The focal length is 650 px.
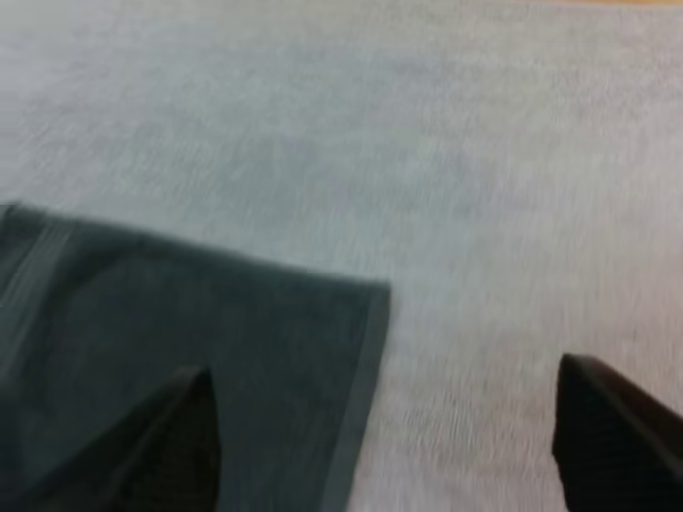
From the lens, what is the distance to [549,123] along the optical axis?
45.1 cm

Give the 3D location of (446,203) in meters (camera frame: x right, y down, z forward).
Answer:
(0.065, -0.042, 0.432)

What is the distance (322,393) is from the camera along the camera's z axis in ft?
1.276

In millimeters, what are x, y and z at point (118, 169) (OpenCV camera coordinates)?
(-161, -68, 457)

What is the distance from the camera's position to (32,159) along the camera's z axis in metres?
0.464

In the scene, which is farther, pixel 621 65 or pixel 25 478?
pixel 621 65

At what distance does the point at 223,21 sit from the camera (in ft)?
1.644

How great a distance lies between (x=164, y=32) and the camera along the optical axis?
50.0 cm

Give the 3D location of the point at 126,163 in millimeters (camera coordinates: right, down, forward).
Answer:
(-156, -72, 458)

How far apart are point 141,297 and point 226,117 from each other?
14.3cm

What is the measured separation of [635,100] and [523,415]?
0.775 feet

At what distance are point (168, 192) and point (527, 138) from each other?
0.818ft

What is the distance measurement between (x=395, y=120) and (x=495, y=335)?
0.168 meters

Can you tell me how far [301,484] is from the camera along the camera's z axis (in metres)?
0.370

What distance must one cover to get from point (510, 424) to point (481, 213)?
5.35 inches

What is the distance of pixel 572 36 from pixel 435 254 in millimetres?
201

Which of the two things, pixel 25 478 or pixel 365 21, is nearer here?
pixel 25 478

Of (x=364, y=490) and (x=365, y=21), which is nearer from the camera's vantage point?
(x=364, y=490)

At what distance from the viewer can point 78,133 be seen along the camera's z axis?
470 mm

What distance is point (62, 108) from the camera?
1.570ft

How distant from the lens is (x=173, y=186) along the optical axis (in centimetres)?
44.9
